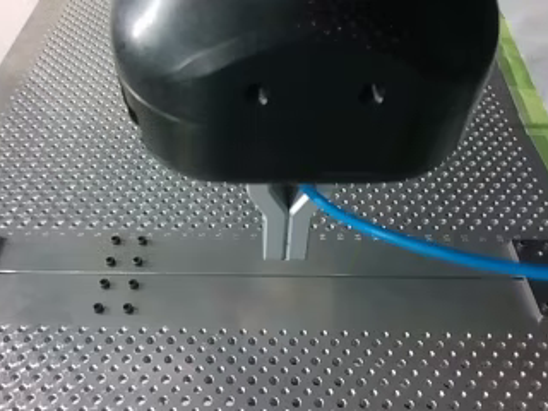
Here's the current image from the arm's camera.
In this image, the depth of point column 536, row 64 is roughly 34.1 inches.
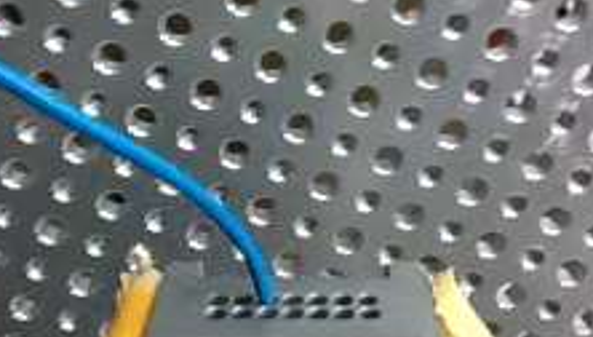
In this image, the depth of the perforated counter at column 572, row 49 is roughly 9.0 inches.
